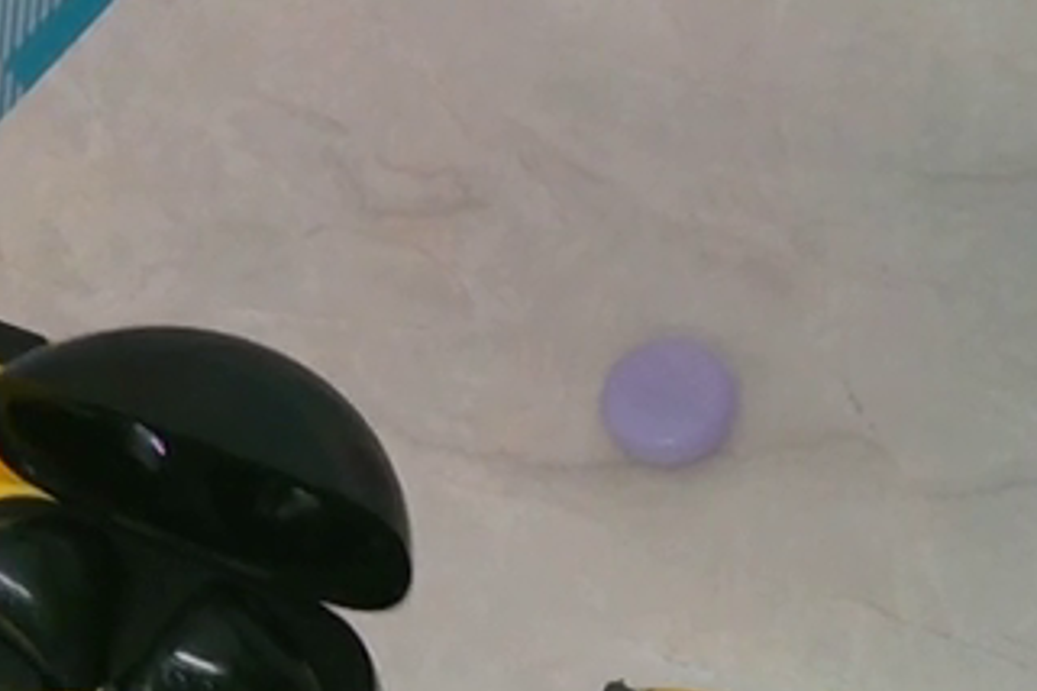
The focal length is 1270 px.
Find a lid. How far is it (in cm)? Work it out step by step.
Position in the image: (192, 437)
Endpoints: (10, 364), (406, 523)
Apparent size = sqrt((406 - 10)^2 + (523 - 364)^2) = 427 px
Real size ≈ 4.0 cm
Distance from the camera = focal length * real size / apparent size = 1270 * 4.0 / 427 = 11.9 cm
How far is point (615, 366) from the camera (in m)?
0.488
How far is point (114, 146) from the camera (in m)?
0.706
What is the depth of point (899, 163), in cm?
51.1
